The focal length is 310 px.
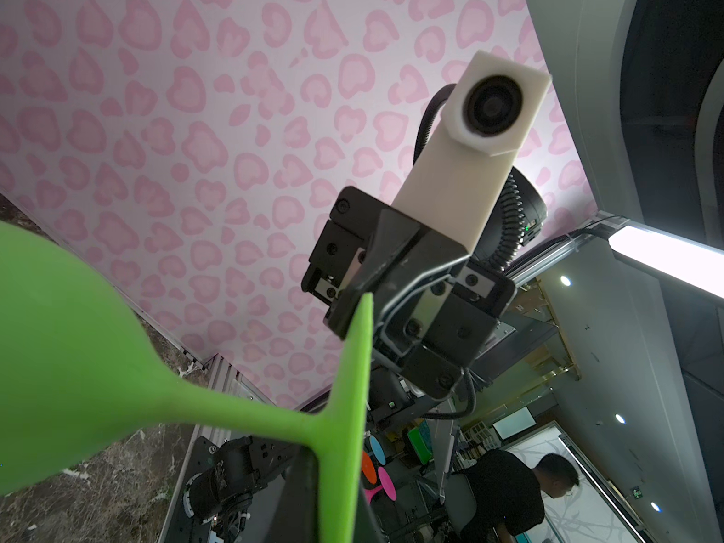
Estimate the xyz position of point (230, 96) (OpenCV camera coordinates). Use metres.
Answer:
(-0.247, -0.305, 0.544)

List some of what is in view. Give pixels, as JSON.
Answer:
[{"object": "glass", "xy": [10, 353]}]

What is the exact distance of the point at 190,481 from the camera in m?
0.485

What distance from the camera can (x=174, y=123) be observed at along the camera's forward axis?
53.9cm

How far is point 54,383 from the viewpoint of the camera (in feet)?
0.212

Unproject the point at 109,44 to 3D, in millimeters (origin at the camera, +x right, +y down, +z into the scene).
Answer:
(-430, -362, 470)

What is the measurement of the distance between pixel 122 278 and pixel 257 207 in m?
0.346

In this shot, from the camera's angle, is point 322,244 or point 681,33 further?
point 681,33

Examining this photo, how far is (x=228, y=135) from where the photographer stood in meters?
0.569

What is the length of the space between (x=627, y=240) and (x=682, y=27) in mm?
1870

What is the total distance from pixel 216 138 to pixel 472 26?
513 millimetres

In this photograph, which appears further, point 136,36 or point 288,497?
point 136,36

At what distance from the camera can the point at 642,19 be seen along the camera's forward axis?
5.573 feet

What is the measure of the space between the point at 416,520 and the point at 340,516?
0.66 inches

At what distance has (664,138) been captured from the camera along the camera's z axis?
1.905m

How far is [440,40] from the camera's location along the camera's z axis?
0.591 meters

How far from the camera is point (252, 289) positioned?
0.706 m

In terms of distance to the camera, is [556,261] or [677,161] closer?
[556,261]
